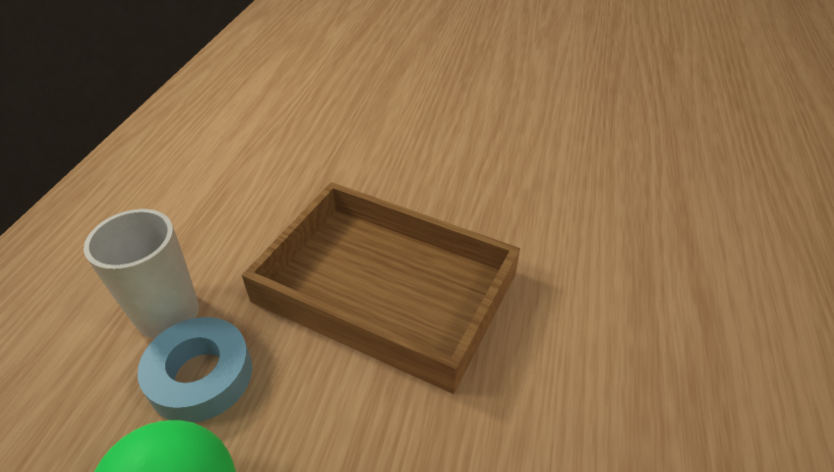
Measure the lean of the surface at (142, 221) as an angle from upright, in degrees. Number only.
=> 1
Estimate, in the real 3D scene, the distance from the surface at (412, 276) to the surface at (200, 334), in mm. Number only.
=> 146
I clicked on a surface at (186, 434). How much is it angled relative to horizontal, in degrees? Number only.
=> 41
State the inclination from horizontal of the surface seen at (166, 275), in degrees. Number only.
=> 88
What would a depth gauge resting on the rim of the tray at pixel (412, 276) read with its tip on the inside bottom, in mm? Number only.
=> 23
